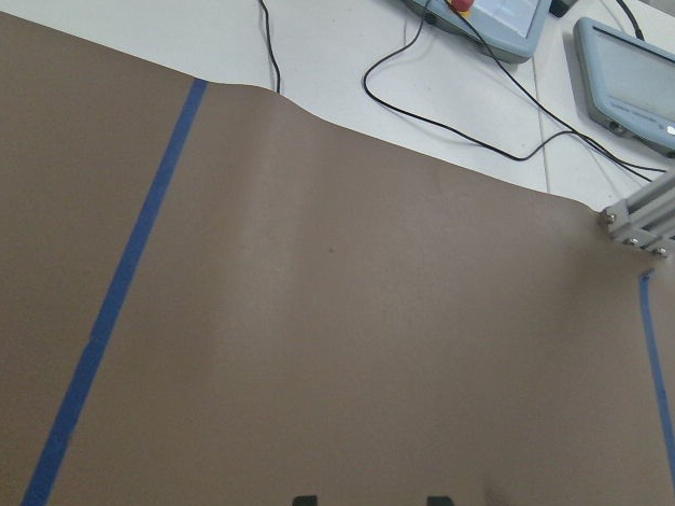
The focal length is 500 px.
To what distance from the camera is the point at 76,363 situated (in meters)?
0.261

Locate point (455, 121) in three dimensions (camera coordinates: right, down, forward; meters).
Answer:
(0.146, -0.163, 0.619)

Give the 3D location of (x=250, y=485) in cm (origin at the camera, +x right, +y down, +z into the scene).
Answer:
(-4.6, 12.1, 26.1)

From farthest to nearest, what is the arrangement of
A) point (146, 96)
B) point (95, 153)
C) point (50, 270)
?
point (146, 96) → point (95, 153) → point (50, 270)

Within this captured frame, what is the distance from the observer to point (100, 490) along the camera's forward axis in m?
0.239

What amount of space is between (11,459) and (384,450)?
0.625 ft

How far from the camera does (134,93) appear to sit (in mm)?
352

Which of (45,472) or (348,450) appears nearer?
(45,472)

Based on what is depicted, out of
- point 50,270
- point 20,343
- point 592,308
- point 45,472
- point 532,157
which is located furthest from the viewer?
point 532,157

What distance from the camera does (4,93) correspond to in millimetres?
319

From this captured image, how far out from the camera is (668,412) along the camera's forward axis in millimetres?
375

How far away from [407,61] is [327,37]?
0.107 metres

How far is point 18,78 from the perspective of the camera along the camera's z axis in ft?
1.075

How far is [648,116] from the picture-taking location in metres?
0.720

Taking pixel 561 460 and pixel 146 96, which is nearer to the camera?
pixel 561 460

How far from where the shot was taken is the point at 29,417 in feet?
0.798

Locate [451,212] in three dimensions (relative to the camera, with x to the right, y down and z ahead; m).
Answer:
(0.091, -0.032, 0.398)

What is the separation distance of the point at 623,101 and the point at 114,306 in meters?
0.737

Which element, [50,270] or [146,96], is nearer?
[50,270]

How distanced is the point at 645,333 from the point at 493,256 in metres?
0.146

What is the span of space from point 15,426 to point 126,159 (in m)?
0.169

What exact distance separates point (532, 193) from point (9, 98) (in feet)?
1.317

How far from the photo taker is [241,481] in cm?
26.1
